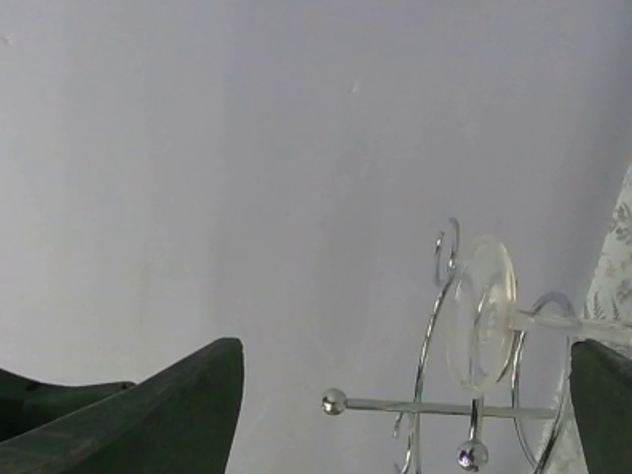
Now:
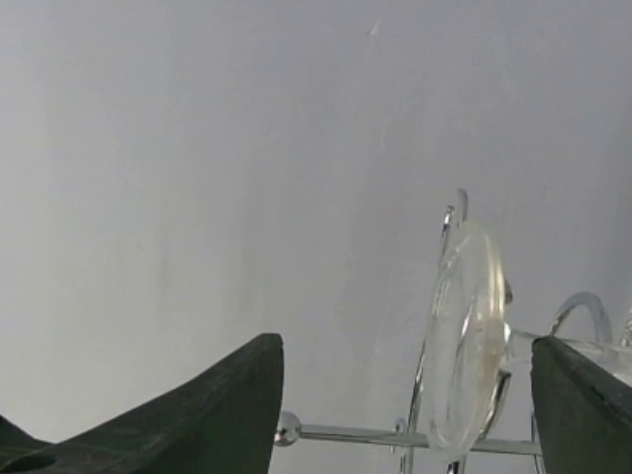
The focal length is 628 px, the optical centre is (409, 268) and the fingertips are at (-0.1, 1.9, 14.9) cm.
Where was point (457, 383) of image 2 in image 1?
[476, 347]
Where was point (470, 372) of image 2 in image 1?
[486, 338]
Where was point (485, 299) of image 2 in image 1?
[501, 288]
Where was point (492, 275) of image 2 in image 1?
[507, 271]
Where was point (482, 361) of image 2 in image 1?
[500, 332]
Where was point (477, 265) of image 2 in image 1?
[492, 265]
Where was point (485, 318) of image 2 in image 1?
[502, 301]
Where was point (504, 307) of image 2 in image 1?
[515, 294]
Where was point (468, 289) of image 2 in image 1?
[481, 282]
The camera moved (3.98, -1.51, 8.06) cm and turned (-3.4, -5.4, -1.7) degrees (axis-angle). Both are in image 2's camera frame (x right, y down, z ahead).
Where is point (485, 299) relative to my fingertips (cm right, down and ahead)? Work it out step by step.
In image 1: (501, 288)
Lens distortion: small
With the camera's turn undone = (501, 288) rotated by (3.4, 5.4, 1.7) degrees = (562, 254)
Parallax in x = 562 - 485 = 77 px
Pixels from centre = 562 - 409 = 153 px
Depth = (focal length · move right - pixels from centre · move ahead) / parallax = (628 · 3.98 - 153 · 8.06) / 77 = (2499.44 - 1233.18) / 77 = 1266.26 / 77 = 16.4 cm
Right of the camera = (x - centre x) · depth / focal length = (485 - 409) · 16.4 / 628 = 2.0 cm
Down from the camera = (y - centre y) · depth / focal length = (299 - 268) · 16.4 / 628 = 0.8 cm
Offset = (right, down, depth) - fingertips = (2.0, 0.8, 16.4) - (-0.1, 1.9, 14.9) = (2.1, -1.1, 1.5) cm
Between the fingers? no
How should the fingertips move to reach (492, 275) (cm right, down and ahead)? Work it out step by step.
In image 1: (507, 271)
Lens distortion: small
With the camera's turn undone = (507, 271) rotated by (3.4, 5.4, 1.7) degrees = (569, 237)
Parallax in x = 569 - 492 = 77 px
Pixels from centre = 569 - 409 = 160 px
Depth = (focal length · move right - pixels from centre · move ahead) / parallax = (628 · 3.98 - 160 · 8.06) / 77 = (2499.44 - 1289.6) / 77 = 1209.84 / 77 = 15.7 cm
Right of the camera = (x - centre x) · depth / focal length = (492 - 409) · 15.7 / 628 = 2.1 cm
Down from the camera = (y - centre y) · depth / focal length = (275 - 268) · 15.7 / 628 = 0.2 cm
Offset = (right, down, depth) - fingertips = (2.1, 0.2, 15.7) - (-0.1, 1.9, 14.9) = (2.2, -1.7, 0.8) cm
Between the fingers? no
